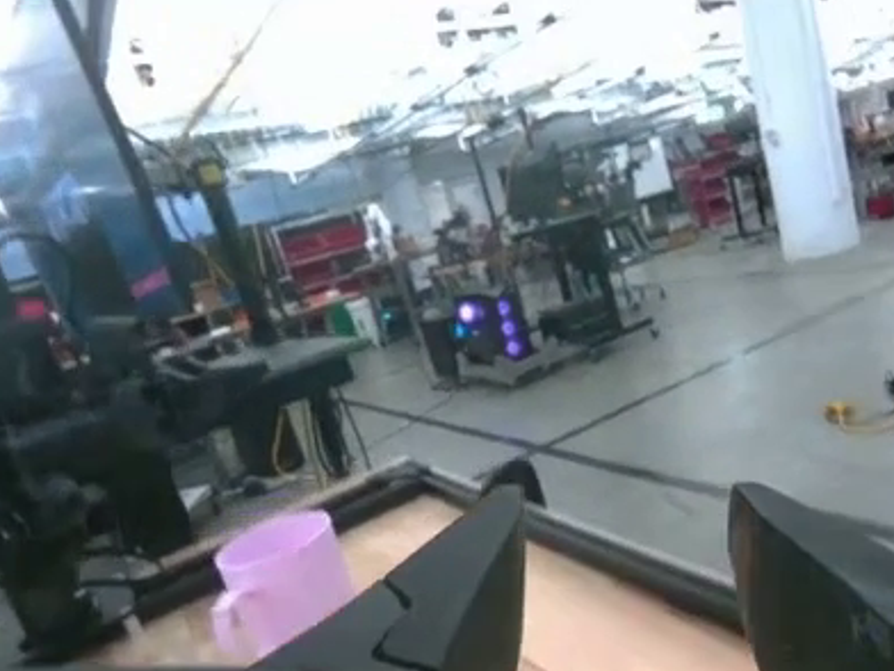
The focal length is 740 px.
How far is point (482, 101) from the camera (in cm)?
581.2
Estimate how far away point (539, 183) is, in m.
4.961
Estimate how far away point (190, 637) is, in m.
0.638
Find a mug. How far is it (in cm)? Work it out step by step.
Position in the image: (283, 562)
Edges: (211, 614), (340, 550)
Apparent size = √((340 − 211)² + (614 − 550)²) = 144 px
Real size ≈ 9.6 cm
Distance from the camera = focal length × real size ÷ apparent size = 740 × 9.6 ÷ 144 = 49.3 cm
